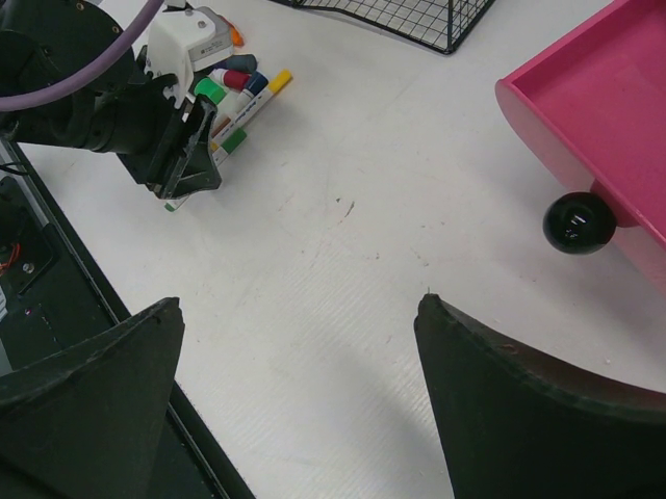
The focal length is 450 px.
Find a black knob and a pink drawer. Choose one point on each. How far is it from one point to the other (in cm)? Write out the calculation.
Black knob: at (579, 218), depth: about 20.4 cm
Pink drawer: at (621, 104), depth: about 23.8 cm
Difference across the image: about 7.8 cm
Depth difference = 23.8 - 20.4 = 3.4 cm
Straight-line distance = sqrt(difference across the image^2 + depth difference^2) = sqrt(7.8^2 + 3.4^2) = 8.5 cm
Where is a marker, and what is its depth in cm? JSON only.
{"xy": [284, 77], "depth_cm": 49.9}
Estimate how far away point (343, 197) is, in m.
0.43
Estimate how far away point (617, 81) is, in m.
0.24
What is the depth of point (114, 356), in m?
0.10
